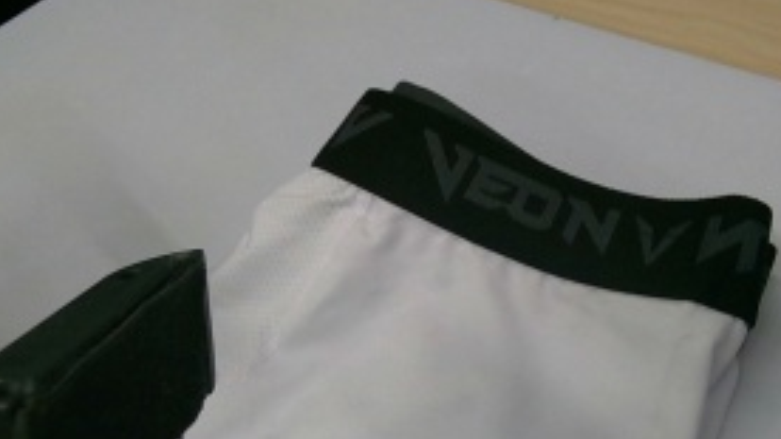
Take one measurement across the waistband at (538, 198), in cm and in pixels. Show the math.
True size ≈ 14.6 cm
Edges: (337, 131), (769, 275)
Size in the image = sqrt((769 - 337)^2 + (275 - 131)^2) = 455 px
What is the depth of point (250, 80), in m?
0.337
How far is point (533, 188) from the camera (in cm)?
19.9
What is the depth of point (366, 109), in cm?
22.1
